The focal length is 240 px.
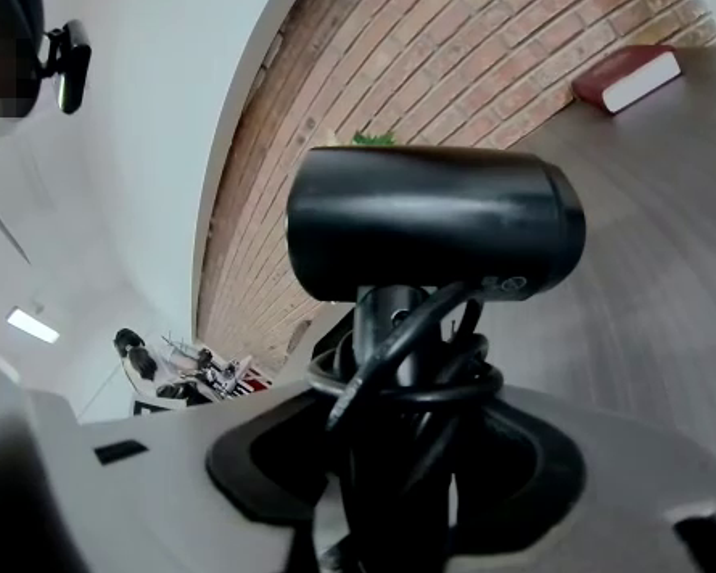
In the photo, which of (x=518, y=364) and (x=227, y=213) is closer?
(x=518, y=364)

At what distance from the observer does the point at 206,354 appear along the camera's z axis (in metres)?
2.58

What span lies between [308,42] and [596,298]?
0.83m

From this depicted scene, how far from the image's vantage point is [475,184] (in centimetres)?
7.2

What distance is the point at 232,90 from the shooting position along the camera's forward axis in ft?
1.82

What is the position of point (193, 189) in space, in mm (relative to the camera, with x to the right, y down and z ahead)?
(-732, -403, 926)

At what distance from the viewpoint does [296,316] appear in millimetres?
1561

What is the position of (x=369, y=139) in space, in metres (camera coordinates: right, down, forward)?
(0.021, -0.360, 0.530)

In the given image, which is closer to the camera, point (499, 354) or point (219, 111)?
point (499, 354)

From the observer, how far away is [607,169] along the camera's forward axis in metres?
0.18

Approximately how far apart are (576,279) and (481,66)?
54.6 cm

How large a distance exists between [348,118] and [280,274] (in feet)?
2.99

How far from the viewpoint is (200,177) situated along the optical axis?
0.86 metres

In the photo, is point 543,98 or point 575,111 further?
point 543,98

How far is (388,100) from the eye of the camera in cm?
52.1

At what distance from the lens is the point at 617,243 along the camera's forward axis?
137 millimetres

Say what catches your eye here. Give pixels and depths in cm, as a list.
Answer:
- handle (398, 385): 7.6 cm

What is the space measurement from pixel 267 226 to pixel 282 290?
0.45 meters
